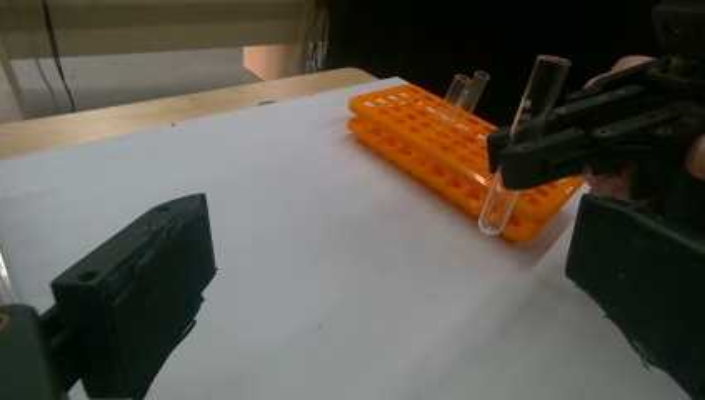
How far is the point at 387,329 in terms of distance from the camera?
0.24 m

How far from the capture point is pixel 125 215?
0.907ft

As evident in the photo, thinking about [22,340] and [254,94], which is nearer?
[22,340]

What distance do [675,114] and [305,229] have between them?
243 mm

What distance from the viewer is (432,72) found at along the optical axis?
131.3 cm

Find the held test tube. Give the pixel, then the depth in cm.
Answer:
(515, 139), 18.2 cm

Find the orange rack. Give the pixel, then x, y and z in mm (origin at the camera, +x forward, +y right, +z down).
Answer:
(430,142), at (377, 81, -60)

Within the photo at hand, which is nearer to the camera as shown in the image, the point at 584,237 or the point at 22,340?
the point at 22,340

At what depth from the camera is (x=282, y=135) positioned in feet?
1.36

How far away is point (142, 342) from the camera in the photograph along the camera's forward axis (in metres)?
0.06

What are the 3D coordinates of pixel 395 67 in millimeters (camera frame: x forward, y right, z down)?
(1434, 172, -527)

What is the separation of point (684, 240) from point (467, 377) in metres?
0.19

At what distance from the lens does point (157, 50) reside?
1.43m

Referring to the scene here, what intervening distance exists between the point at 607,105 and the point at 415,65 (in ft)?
4.12

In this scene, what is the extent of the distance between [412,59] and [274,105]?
103.5cm

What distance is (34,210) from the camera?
0.861ft

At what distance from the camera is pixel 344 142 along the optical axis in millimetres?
432

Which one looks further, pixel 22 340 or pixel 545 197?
pixel 545 197

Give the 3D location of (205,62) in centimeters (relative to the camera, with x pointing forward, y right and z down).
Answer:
(224.2, -92.0, -86.2)
